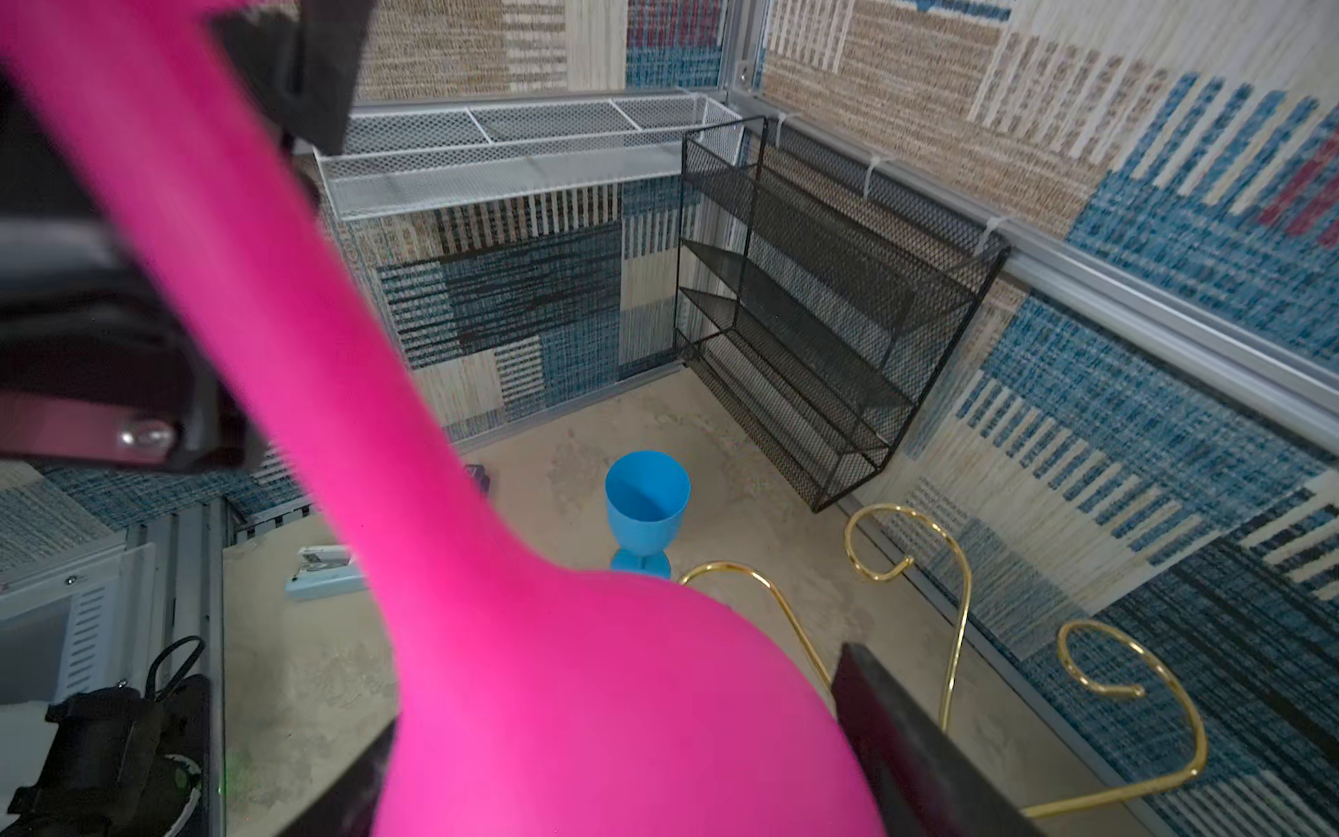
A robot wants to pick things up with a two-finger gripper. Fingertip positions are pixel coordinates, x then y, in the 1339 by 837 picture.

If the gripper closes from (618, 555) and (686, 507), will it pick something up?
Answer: Yes

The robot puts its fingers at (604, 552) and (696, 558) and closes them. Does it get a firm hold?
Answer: No

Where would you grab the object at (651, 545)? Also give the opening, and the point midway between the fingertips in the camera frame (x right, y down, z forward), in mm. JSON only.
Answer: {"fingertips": [[598, 523], [687, 537]], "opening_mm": 86, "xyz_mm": [-18, 107, 459]}

